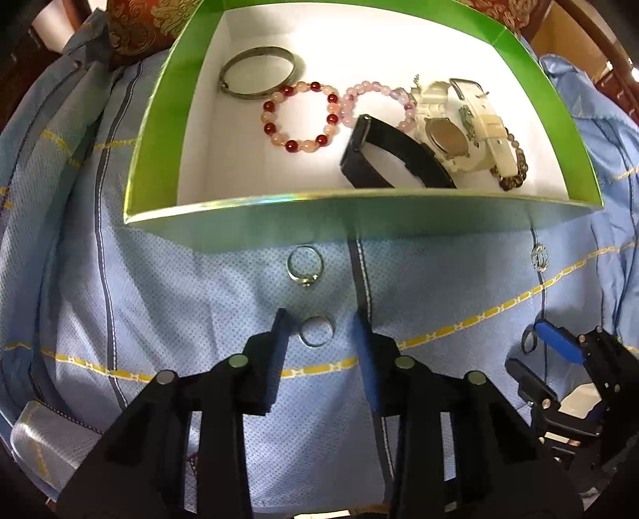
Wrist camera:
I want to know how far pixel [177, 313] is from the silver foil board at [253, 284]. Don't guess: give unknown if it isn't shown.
unknown
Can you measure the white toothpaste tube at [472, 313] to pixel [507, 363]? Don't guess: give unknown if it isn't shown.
unknown
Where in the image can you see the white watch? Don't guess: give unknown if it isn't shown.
[451, 132]
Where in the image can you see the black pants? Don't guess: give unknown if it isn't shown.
unknown
